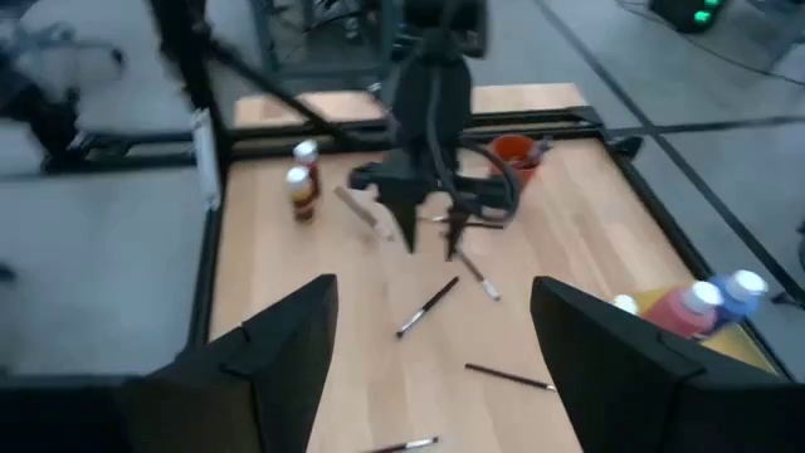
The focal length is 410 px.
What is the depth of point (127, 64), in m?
2.286
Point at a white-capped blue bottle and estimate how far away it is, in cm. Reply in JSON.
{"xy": [742, 287], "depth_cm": 43.1}
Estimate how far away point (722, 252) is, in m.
1.747
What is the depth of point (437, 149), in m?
0.350
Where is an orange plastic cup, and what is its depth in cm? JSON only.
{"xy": [512, 145], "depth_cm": 65.3}
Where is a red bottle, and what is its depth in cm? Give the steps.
Location: (681, 313)
Opposite edges: (675, 290), (693, 334)
Apparent size = sqrt((693 - 675)^2 + (334 - 290)^2) = 48 px
Physical size: about 4.9 cm
Depth = focal length * physical size / apparent size = 410 * 4.9 / 48 = 41.9 cm
